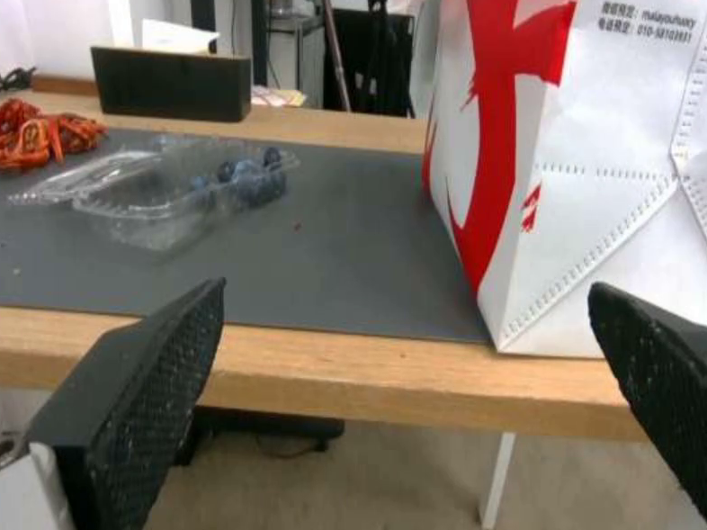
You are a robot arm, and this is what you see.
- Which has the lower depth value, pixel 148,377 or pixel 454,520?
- pixel 148,377
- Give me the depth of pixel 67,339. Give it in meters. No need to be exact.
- 0.28m
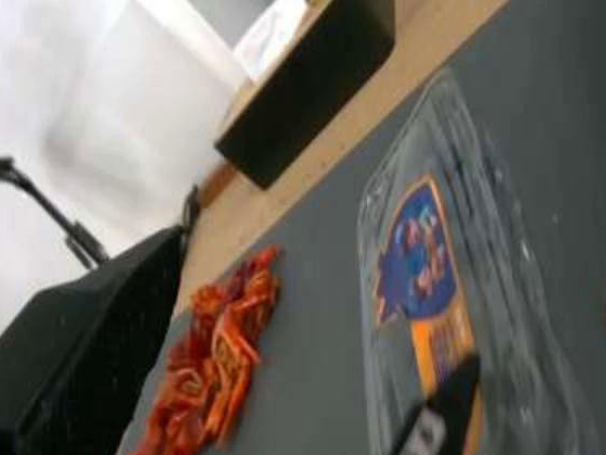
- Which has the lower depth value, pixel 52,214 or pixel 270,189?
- pixel 270,189
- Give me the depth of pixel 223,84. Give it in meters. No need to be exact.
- 0.76m
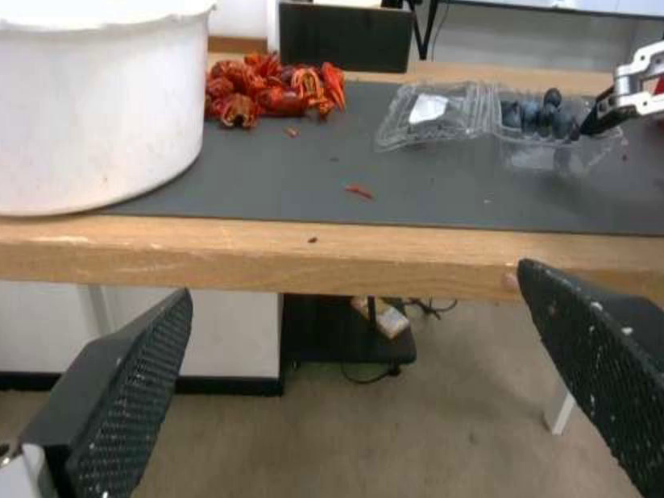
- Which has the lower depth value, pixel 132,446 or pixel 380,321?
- pixel 132,446
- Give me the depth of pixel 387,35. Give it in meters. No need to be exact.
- 0.68m
